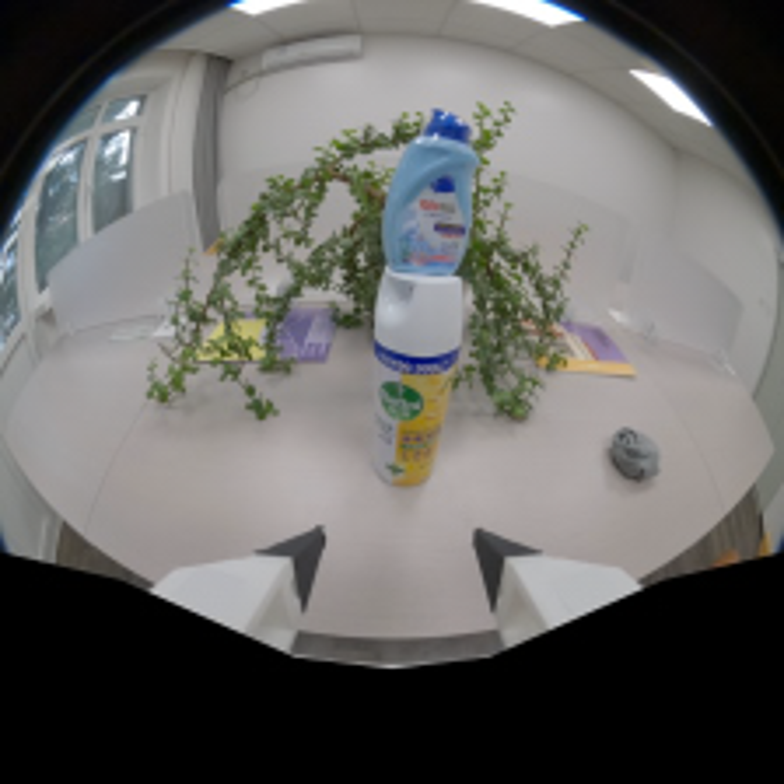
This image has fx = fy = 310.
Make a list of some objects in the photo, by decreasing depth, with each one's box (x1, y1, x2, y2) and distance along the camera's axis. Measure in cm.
- purple yellow booklet: [553, 322, 637, 378], 54.6 cm
- purple yellow booklet: [200, 304, 336, 364], 52.8 cm
- gray crumpled cloth: [609, 427, 658, 480], 29.7 cm
- yellow white spray can: [374, 270, 462, 486], 18.8 cm
- blue detergent bottle: [382, 108, 480, 276], 15.9 cm

